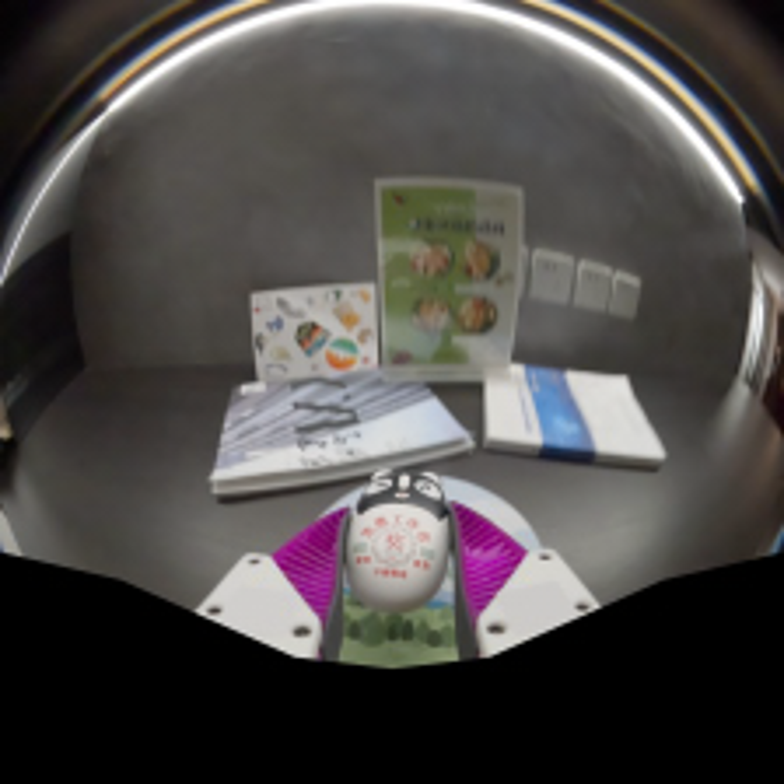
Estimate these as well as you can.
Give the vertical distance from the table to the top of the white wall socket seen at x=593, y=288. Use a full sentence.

The top of the white wall socket seen at x=593, y=288 is 230 millimetres above the table.

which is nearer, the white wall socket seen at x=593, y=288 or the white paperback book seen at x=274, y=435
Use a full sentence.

In the comparison between the white wall socket seen at x=593, y=288 and the white paperback book seen at x=274, y=435, the closer to the camera is the white paperback book.

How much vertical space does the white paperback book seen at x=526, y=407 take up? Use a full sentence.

The white paperback book seen at x=526, y=407 rises 28 millimetres from the table.

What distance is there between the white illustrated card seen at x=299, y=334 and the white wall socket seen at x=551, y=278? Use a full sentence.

The white wall socket seen at x=551, y=278 lies at a distance from the white illustrated card seen at x=299, y=334 of about 461 millimetres.

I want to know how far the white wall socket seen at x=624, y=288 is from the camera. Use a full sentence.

The distance between the camera and the white wall socket seen at x=624, y=288 comes out to 475 millimetres.

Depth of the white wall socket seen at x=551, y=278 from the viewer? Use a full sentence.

The depth at the white wall socket seen at x=551, y=278 is 481 millimetres.

